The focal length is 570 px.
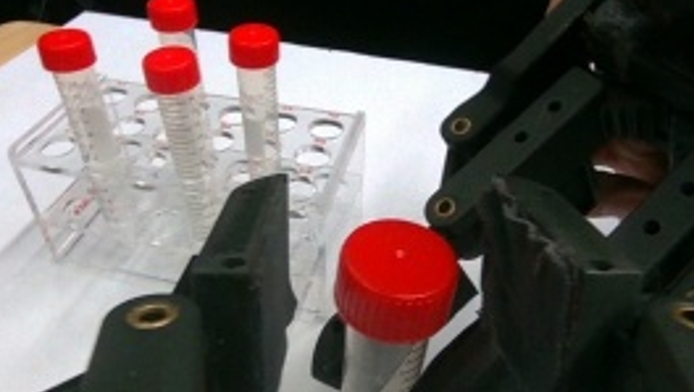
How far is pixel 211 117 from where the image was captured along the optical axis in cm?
29.3

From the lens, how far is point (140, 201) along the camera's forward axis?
0.269 m

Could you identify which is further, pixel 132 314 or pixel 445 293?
pixel 445 293

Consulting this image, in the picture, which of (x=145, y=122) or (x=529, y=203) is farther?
(x=145, y=122)

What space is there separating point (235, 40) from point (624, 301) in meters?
0.197

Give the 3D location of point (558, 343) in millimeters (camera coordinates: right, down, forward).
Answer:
(26, 18, 72)

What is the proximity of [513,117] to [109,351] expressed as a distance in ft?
0.356

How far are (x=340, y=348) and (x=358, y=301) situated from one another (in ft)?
0.117

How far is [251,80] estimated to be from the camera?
239 millimetres

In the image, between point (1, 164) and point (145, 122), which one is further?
point (1, 164)

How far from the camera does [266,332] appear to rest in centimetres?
7.9

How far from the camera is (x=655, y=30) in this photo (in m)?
0.118

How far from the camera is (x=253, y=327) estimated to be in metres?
0.075

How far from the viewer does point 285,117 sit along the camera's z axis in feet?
0.969

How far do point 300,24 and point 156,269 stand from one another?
2.723ft

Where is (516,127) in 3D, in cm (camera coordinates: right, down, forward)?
(3.9, -1.6, 13.3)

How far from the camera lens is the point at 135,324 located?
0.222 feet
